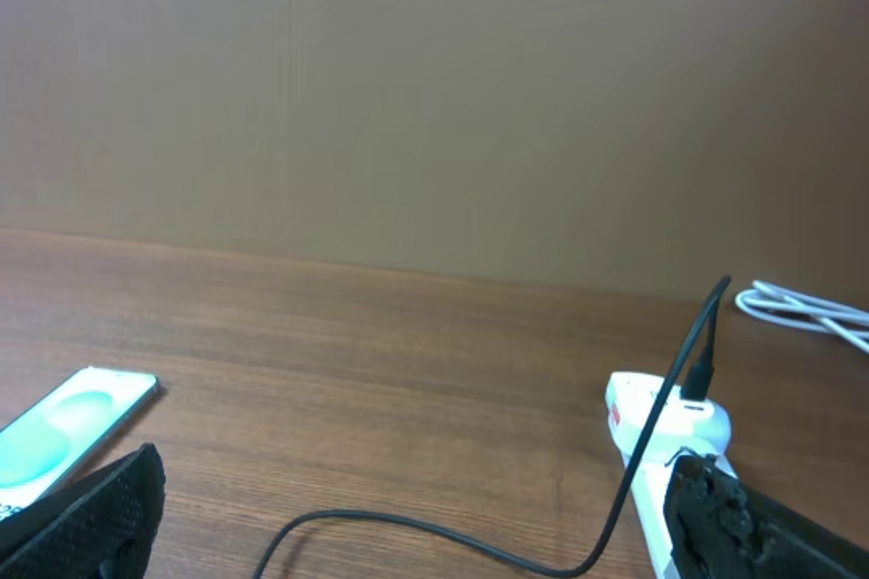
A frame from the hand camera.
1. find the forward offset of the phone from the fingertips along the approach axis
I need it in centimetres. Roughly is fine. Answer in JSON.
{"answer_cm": 18}
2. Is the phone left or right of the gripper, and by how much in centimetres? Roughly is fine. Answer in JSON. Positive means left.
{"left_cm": 24}
